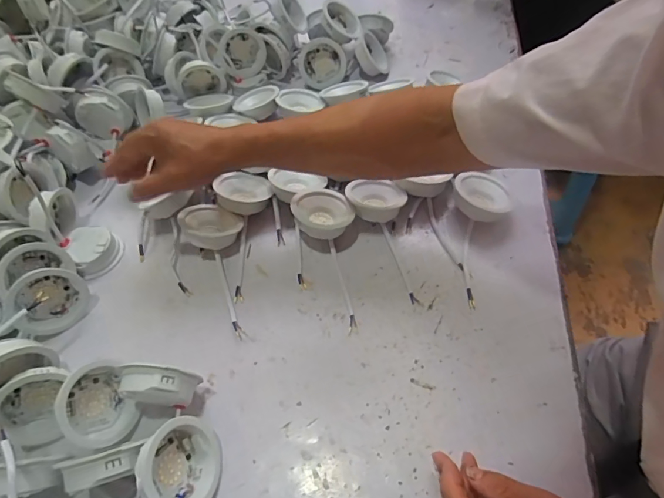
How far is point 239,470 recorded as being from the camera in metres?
0.36

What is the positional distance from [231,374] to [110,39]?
0.54 meters

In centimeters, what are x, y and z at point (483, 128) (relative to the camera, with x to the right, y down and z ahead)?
(11.9, -9.5, 32.6)

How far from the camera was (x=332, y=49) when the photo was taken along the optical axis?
25.15 inches

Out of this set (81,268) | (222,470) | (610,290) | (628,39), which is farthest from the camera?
(610,290)

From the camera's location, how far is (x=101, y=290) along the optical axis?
0.47m

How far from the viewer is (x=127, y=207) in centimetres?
55.5

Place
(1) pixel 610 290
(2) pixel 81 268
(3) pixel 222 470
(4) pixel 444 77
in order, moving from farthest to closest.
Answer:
(1) pixel 610 290, (4) pixel 444 77, (2) pixel 81 268, (3) pixel 222 470

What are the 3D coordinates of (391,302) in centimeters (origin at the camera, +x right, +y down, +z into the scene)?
(6.3, 5.7, 43.8)

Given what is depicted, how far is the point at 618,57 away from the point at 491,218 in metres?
0.24

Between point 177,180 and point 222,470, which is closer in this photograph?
point 222,470

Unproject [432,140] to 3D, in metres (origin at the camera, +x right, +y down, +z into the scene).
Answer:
(0.090, -0.097, 0.372)

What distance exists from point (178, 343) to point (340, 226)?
20.6 cm

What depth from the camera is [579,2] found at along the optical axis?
33.10 inches

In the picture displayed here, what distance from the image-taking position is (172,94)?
661mm

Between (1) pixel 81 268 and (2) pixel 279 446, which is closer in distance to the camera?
(2) pixel 279 446

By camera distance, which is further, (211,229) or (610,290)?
(610,290)

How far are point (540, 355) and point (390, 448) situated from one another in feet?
0.55

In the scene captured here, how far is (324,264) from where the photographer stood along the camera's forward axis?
471 mm

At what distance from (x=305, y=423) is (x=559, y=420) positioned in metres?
0.22

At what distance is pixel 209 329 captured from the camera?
16.99 inches

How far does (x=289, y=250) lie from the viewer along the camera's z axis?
0.49 metres

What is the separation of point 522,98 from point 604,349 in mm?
382
